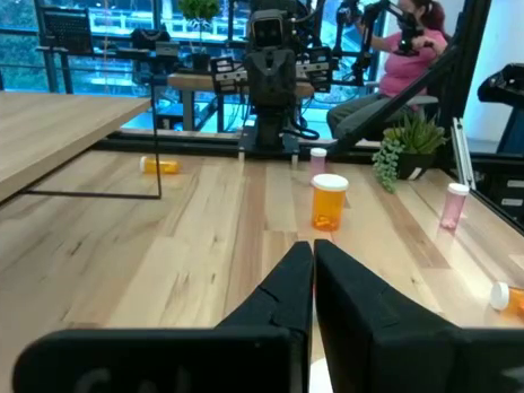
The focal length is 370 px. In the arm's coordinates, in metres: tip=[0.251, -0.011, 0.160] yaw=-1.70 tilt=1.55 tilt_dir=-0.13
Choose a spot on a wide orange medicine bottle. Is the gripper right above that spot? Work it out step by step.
Wide orange medicine bottle: pixel (330, 183)
Spot straight below the gripper: below the picture
Error right in the picture ≈ 0.063 m
Error up in the picture ≈ 0.348 m
Picture right, in the arm's axes = (cos(yaw), sin(yaw)) = (cos(-1.70), sin(-1.70)) = (-0.129, -0.992)
Picture up, in the arm's axes = (-sin(yaw), cos(yaw)) = (0.992, -0.129)
Move = error right * picture right + error up * picture up = 0.063 * (-0.129, -0.992) + 0.348 * (0.992, -0.129) = (0.337, -0.107) m
Target = tip + move = (0.251, -0.011) + (0.337, -0.107) = (0.588, -0.118) m
Length of the move = sqrt(0.337^2 + (-0.107)^2) = 0.354 m
Lined up (within 0.02 m)? 0.354 >= 0.02, so no
